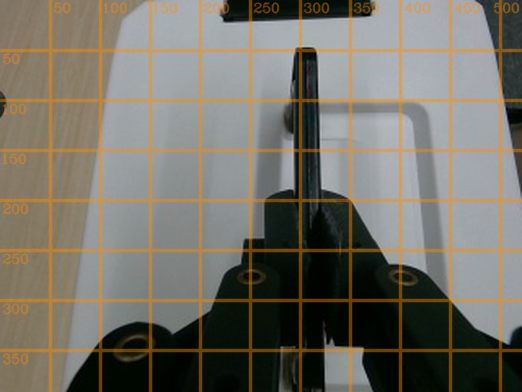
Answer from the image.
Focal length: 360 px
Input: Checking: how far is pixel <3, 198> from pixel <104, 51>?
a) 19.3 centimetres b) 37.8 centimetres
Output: a) 19.3 centimetres
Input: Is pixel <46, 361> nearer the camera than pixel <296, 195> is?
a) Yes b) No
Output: b) No
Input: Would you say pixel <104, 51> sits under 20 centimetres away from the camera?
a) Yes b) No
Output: b) No
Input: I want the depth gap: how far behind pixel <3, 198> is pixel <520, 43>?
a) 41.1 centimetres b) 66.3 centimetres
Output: b) 66.3 centimetres
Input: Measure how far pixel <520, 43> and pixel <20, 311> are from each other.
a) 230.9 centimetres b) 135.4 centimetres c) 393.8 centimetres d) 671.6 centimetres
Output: b) 135.4 centimetres
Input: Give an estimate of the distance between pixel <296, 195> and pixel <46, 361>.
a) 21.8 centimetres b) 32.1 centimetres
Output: b) 32.1 centimetres
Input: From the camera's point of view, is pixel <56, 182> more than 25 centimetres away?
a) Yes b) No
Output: a) Yes
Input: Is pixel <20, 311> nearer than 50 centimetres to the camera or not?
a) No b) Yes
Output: b) Yes
